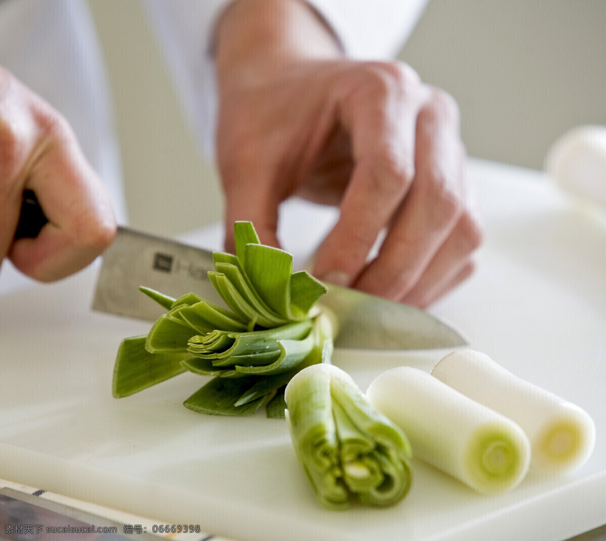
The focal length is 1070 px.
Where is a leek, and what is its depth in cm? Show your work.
Position in the image: (234, 333)
Opposite edges: (114, 391), (325, 289)
Apparent size = √((325 − 114)² + (391 − 289)²) = 234 px
True size ≈ 9.9 cm
Depth = focal length × true size ÷ apparent size = 1070 × 9.9 ÷ 234 = 45.3 cm
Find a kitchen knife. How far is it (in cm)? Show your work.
Position in the image: (191, 275)
Opposite edges: (15, 239), (466, 342)
Apparent size = √((466 − 15)² + (342 − 239)²) = 463 px
True size ≈ 23.0 cm
Depth = focal length × true size ÷ apparent size = 1070 × 23.0 ÷ 463 = 53.2 cm
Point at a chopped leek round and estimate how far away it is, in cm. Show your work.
Position in the image: (452, 429)
Opposite edges: (376, 378), (523, 477)
Apparent size = √((523 − 376)² + (477 − 378)²) = 177 px
True size ≈ 6.5 cm
Depth = focal length × true size ÷ apparent size = 1070 × 6.5 ÷ 177 = 39.3 cm
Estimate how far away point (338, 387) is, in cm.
41.0
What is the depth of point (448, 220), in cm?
55.9
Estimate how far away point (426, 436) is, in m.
0.404
